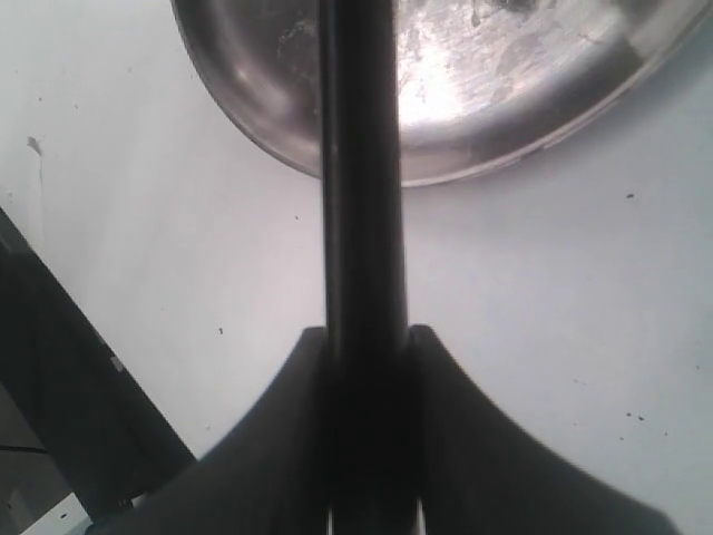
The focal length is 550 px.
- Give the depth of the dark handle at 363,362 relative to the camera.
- I'd estimate 9.9 centimeters.
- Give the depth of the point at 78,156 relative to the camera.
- I'd estimate 36.4 centimeters.
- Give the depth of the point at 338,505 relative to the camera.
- I'd estimate 9.9 centimeters.
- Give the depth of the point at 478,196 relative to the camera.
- I'd estimate 21.2 centimeters.
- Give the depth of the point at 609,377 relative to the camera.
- I'd estimate 19.0 centimeters.
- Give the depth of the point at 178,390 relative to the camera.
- I'd estimate 31.8 centimeters.
